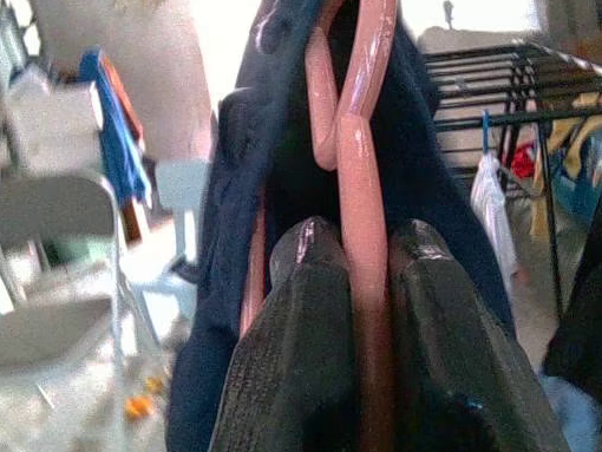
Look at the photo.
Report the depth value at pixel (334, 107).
102 millimeters.

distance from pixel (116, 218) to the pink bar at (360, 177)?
1162 millimeters.

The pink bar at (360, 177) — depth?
86 millimeters.

